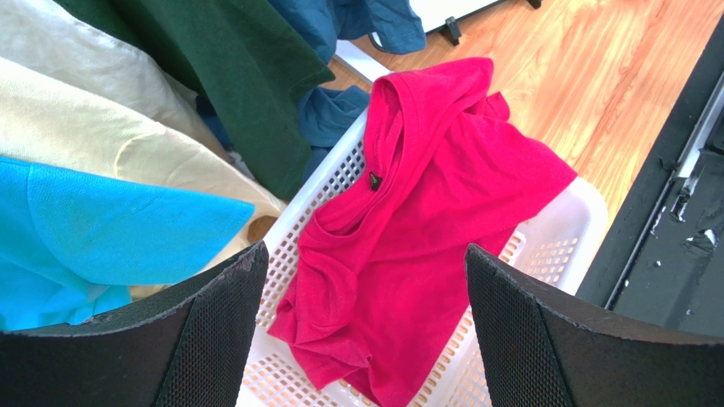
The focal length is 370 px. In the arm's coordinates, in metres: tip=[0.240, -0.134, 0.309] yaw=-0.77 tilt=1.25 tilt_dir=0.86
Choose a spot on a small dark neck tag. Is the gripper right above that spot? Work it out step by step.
Small dark neck tag: pixel (374, 180)
Going straight down, the gripper lands at: (403, 315)
Error right in the picture ~ -0.024 m
Error up in the picture ~ 0.134 m
Picture right, in the arm's axes = (cos(yaw), sin(yaw)) = (cos(-0.77), sin(-0.77)) = (0.718, -0.696)
Picture up, in the arm's axes = (-sin(yaw), cos(yaw)) = (0.696, 0.718)
Move = error right * picture right + error up * picture up = -0.024 * (0.718, -0.696) + 0.134 * (0.696, 0.718) = (0.076, 0.113) m
New position = tip + move = (0.240, -0.134) + (0.076, 0.113) = (0.316, -0.021) m
Distance to move = sqrt(0.076**2 + 0.113**2) = 0.136 m
Lined up (within 0.02 m)? 0.136 >= 0.02, so no
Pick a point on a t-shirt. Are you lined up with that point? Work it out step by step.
T-shirt: pixel (425, 238)
Going straight down, the gripper lands at: (403, 315)
Error right in the picture ~ 0.027 m
Error up in the picture ~ 0.079 m
Picture right, in the arm's axes = (cos(yaw), sin(yaw)) = (cos(-0.77), sin(-0.77)) = (0.718, -0.696)
Picture up, in the arm's axes = (-sin(yaw), cos(yaw)) = (0.696, 0.718)
Move = error right * picture right + error up * picture up = 0.027 * (0.718, -0.696) + 0.079 * (0.696, 0.718) = (0.074, 0.038) m
New position = tip + move = (0.240, -0.134) + (0.074, 0.038) = (0.314, -0.096) m
Distance to move = sqrt(0.074**2 + 0.038**2) = 0.083 m
Lined up (within 0.02 m)? 0.083 >= 0.02, so no
